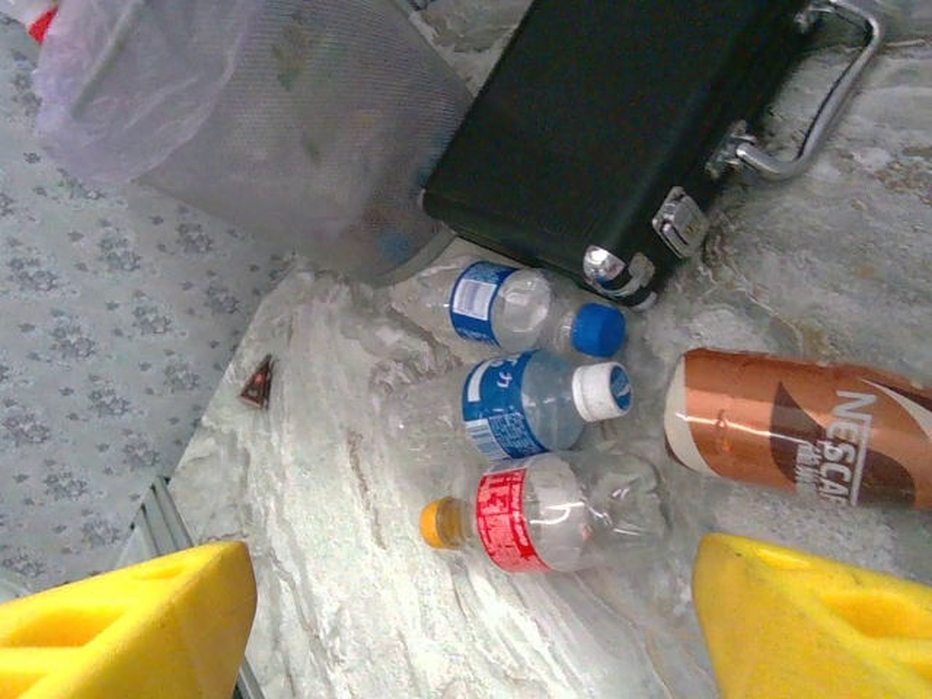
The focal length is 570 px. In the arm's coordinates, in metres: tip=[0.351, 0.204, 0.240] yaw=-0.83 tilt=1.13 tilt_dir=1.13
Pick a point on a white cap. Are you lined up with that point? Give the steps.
White cap: at (600, 391)
Where the gripper would land if lowered straight down: (808, 636)
Error right in the image ≈ -0.055 m
Error up in the image ≈ 0.118 m
Image right, in the arm's axes = (cos(yaw), sin(yaw)) = (cos(-0.83), sin(-0.83)) = (0.675, -0.738)
Image up, in the arm's axes = (-sin(yaw), cos(yaw)) = (0.738, 0.675)
Move = error right · image right + error up · image up = -0.055 · (0.675, -0.738) + 0.118 · (0.738, 0.675) = (0.050, 0.120) m
New position = tip + move = (0.351, 0.204) + (0.050, 0.120) = (0.401, 0.324) m
Distance to move = √(0.050² + 0.120²) = 0.130 m
Lined up (within 0.02 m)? 0.130 ≥ 0.02, so no
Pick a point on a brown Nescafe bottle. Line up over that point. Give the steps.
Brown Nescafe bottle: at (803, 439)
Where the gripper would land if lowered straight down: (808, 636)
Error right in the image ≈ 0.030 m
Error up in the image ≈ 0.063 m
Image right, in the arm's axes = (cos(yaw), sin(yaw)) = (cos(-0.83), sin(-0.83)) = (0.675, -0.738)
Image up, in the arm's axes = (-sin(yaw), cos(yaw)) = (0.738, 0.675)
Move = error right · image right + error up · image up = 0.030 · (0.675, -0.738) + 0.063 · (0.738, 0.675) = (0.067, 0.020) m
New position = tip + move = (0.351, 0.204) + (0.067, 0.020) = (0.418, 0.224) m
Distance to move = √(0.067² + 0.020²) = 0.070 m
Lined up already (within 0.02 m)? 0.070 ≥ 0.02, so no
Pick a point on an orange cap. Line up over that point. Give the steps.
Orange cap: at (439, 523)
Where the gripper would land if lowered straight down: (808, 636)
Error right in the image ≈ -0.174 m
Error up in the image ≈ 0.071 m
Image right, in the arm's axes = (cos(yaw), sin(yaw)) = (cos(-0.83), sin(-0.83)) = (0.675, -0.738)
Image up, in the arm's axes = (-sin(yaw), cos(yaw)) = (0.738, 0.675)
Move = error right · image right + error up · image up = -0.174 · (0.675, -0.738) + 0.071 · (0.738, 0.675) = (-0.065, 0.176) m
New position = tip + move = (0.351, 0.204) + (-0.065, 0.176) = (0.286, 0.380) m
Distance to move = √((-0.065)² + 0.176²) = 0.188 m
Lined up already (within 0.02 m)? 0.188 ≥ 0.02, so no
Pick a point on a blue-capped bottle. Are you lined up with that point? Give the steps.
Blue-capped bottle: at (516, 305)
Where the gripper would land if lowered straight down: (808, 636)
Error right in the image ≈ -0.098 m
Error up in the image ≈ 0.190 m
Image right, in the arm's axes = (cos(yaw), sin(yaw)) = (cos(-0.83), sin(-0.83)) = (0.675, -0.738)
Image up, in the arm's axes = (-sin(yaw), cos(yaw)) = (0.738, 0.675)
Move = error right · image right + error up · image up = -0.098 · (0.675, -0.738) + 0.190 · (0.738, 0.675) = (0.074, 0.201) m
New position = tip + move = (0.351, 0.204) + (0.074, 0.201) = (0.425, 0.405) m
Distance to move = √(0.074² + 0.201²) = 0.214 m
Lined up (within 0.02 m)? 0.214 ≥ 0.02, so no
